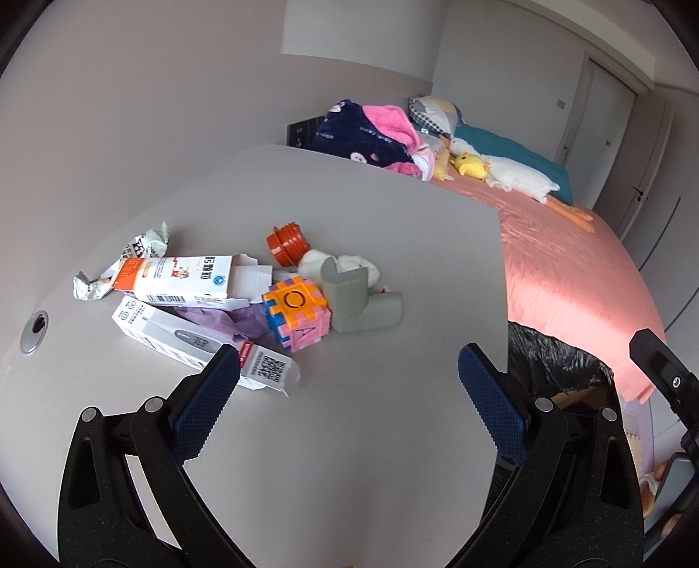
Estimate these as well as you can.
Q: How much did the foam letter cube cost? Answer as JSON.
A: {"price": null, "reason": "can't tell from the photo"}
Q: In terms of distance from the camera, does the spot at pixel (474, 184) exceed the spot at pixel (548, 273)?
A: yes
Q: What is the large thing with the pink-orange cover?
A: It is a bed.
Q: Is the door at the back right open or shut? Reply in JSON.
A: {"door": "open"}
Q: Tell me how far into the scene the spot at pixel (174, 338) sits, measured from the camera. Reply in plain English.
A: 16.2 centimeters, roughly.
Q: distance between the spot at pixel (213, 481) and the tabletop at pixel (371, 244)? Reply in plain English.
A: Approximately 28.1 centimeters.
